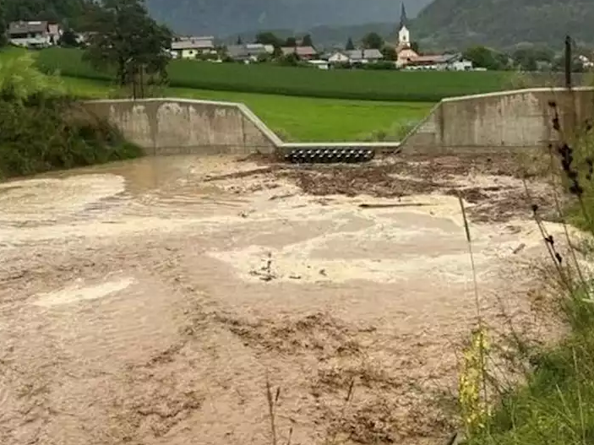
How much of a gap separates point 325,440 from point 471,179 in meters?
10.3

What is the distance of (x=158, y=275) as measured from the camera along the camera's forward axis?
894cm

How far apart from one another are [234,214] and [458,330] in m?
5.86

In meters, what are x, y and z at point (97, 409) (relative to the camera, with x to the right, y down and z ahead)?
(-1.26, 1.19, 5.54)

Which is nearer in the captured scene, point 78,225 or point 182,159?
point 78,225

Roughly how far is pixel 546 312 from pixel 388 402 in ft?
6.49

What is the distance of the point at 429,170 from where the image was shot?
1569cm

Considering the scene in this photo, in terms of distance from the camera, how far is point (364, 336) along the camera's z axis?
22.5ft

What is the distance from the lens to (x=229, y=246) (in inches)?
405

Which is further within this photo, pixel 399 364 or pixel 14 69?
pixel 14 69

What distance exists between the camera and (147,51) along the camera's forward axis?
2978 cm

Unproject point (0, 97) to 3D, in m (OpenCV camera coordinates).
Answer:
(-6.28, -2.65, 18.29)

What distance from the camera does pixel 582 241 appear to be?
28.3ft

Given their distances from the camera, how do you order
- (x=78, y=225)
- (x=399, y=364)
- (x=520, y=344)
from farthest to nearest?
(x=78, y=225)
(x=399, y=364)
(x=520, y=344)

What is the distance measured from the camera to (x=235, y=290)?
8.33 metres

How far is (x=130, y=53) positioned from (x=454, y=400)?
25661mm

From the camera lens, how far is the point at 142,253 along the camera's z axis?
9.95 metres

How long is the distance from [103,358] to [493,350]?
2.77 meters

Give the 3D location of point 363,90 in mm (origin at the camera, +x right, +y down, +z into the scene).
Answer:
(2566, -5106, 34479)

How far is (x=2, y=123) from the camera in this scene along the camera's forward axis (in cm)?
1756

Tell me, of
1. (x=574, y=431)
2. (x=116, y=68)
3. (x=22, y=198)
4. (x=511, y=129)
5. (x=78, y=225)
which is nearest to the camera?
(x=574, y=431)

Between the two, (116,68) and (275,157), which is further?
(116,68)

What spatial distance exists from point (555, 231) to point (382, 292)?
3.36 metres
